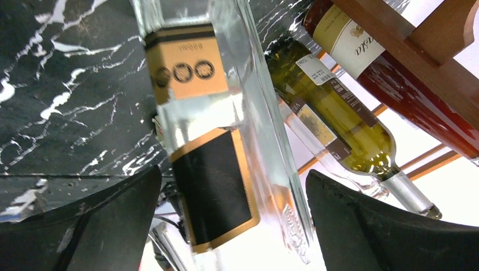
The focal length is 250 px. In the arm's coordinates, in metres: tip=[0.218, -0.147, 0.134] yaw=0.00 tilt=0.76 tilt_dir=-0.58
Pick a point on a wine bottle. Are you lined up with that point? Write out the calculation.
Wine bottle: pixel (343, 124)
Where the gripper would land, going straight down: (131, 40)
Offset right in the picture ≈ 0.157 m
Offset up in the picture ≈ -0.134 m
Picture right, in the arm's axes = (cos(yaw), sin(yaw)) = (cos(0.00), sin(0.00)) = (1.000, 0.000)
Picture up, in the arm's axes = (-sin(yaw), cos(yaw)) = (0.000, 1.000)
Move = offset right × picture right + offset up × picture up = 0.157 × (1.000, 0.000) + (-0.134) × (0.000, 1.000) = (0.157, -0.134) m
Goal = tip + move = (0.218, -0.147) + (0.157, -0.134) = (0.375, -0.281) m
Distance to move = √(0.157² + (-0.134)²) = 0.206 m
Lined up (within 0.02 m)? 0.206 ≥ 0.02, so no
